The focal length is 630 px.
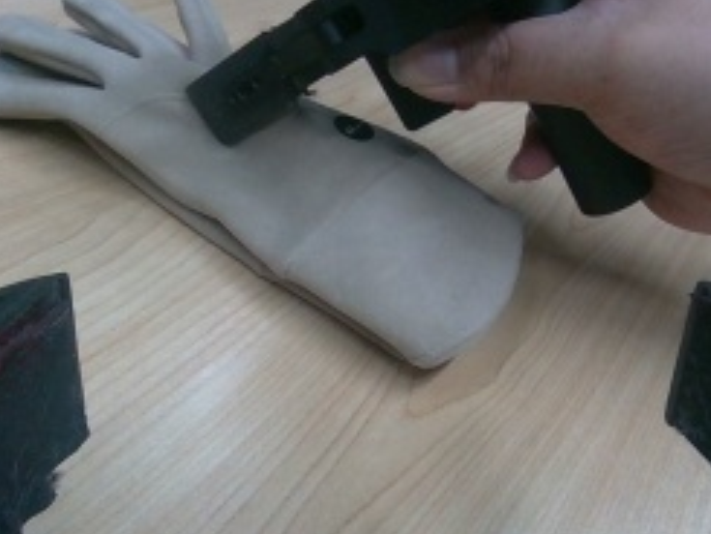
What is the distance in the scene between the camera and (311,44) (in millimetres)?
176

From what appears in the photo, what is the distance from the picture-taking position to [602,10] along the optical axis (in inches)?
6.73

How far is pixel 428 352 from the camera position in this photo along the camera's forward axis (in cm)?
18.4

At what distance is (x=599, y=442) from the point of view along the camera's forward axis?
0.183m

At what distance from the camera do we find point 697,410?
0.290ft

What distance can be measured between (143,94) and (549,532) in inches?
7.82

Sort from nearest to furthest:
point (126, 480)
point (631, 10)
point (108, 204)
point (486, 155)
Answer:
point (126, 480)
point (631, 10)
point (108, 204)
point (486, 155)

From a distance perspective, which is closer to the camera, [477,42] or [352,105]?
[477,42]

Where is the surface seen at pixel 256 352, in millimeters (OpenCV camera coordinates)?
(-30, 26, 186)

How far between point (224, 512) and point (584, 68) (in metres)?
0.147

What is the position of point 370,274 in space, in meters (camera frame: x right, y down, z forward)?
(0.004, 0.002, 0.194)

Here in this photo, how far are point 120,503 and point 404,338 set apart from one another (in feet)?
0.290

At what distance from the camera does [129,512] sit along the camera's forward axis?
0.142 meters

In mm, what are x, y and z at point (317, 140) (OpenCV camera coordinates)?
(-14, -44, 220)

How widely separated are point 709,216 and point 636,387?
0.057 m

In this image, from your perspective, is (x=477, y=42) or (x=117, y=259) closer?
(x=477, y=42)

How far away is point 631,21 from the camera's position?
0.168 metres

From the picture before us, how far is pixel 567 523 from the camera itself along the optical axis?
0.529ft

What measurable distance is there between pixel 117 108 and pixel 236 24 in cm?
16.3

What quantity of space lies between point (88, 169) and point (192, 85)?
0.060 meters

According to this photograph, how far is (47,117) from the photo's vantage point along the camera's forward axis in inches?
9.52

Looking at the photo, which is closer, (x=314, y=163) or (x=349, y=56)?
(x=349, y=56)

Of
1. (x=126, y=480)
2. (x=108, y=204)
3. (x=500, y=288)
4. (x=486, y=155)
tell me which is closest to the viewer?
(x=126, y=480)
